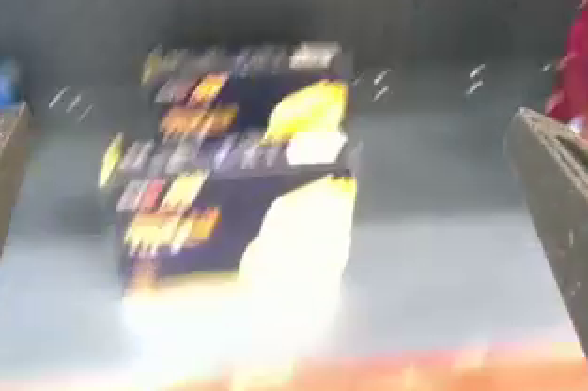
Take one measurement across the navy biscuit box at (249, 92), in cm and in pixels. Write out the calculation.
Physical size ≈ 15.9 cm
Edges: (151, 98), (347, 87)
Size in the image = √((347 - 151)² + (98 - 87)²) = 196 px
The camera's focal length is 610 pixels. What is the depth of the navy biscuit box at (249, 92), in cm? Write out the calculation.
Distance from the camera = focal length · physical size / size in the image = 610 · 15.9 / 196 = 49.5 cm
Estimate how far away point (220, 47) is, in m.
0.622
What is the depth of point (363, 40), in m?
0.629
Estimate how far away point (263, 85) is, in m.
0.493
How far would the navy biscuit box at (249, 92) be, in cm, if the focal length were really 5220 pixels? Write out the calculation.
Distance from the camera = focal length · physical size / size in the image = 5220 · 15.9 / 196 = 423.5 cm
